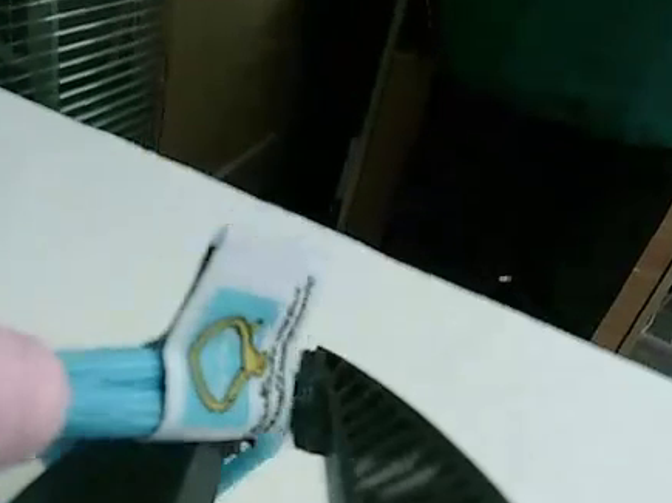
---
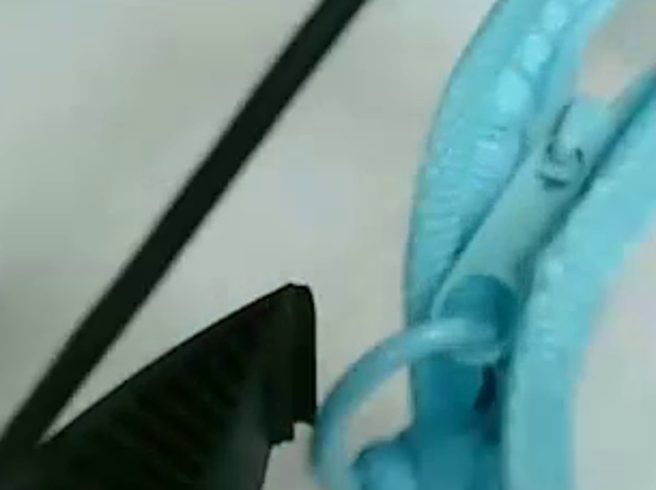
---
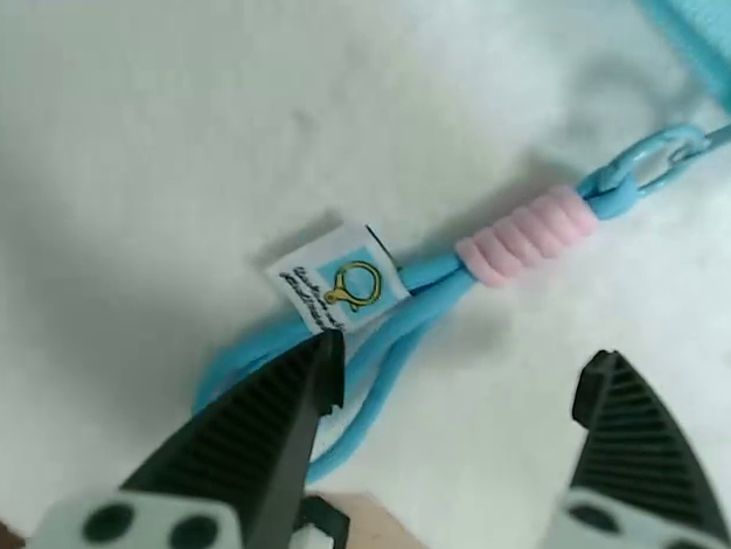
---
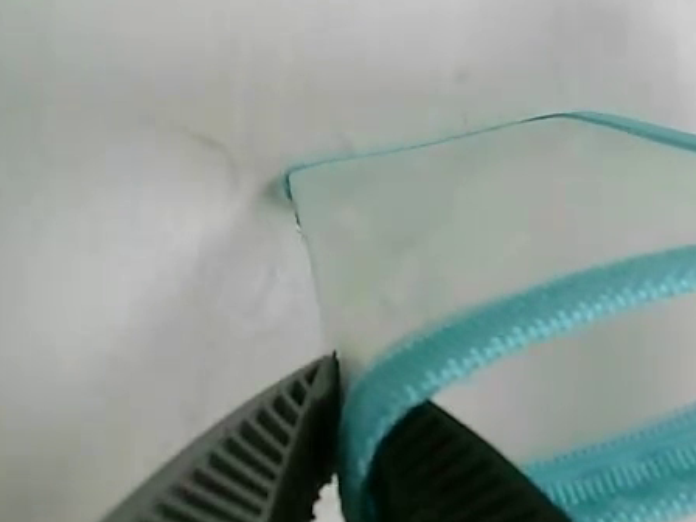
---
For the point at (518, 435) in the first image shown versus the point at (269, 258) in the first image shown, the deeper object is the point at (518, 435) in the first image shown.
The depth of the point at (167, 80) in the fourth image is 306 millimeters.
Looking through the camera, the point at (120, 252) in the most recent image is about 304 millimeters away.
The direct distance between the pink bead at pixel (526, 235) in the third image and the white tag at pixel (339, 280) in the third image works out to 54 millimeters.
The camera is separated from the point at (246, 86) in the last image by 304 millimeters.
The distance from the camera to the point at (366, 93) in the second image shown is 416 millimeters.
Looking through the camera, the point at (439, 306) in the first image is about 353 millimeters away.
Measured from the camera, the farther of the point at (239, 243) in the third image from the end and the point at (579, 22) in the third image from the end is the point at (239, 243) in the third image from the end.
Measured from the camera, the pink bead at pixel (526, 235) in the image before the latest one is 140 millimeters away.
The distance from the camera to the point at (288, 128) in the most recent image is 302 millimeters.
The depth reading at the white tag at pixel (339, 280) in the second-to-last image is 154 millimeters.
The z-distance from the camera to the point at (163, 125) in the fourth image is 306 millimeters.
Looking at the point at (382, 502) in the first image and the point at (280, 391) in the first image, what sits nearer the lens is the point at (382, 502) in the first image.
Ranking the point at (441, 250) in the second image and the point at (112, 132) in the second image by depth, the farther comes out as the point at (112, 132) in the second image.
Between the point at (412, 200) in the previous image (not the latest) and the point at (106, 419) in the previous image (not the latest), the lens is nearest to the point at (412, 200) in the previous image (not the latest).
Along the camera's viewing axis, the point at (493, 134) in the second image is 137 millimeters out.
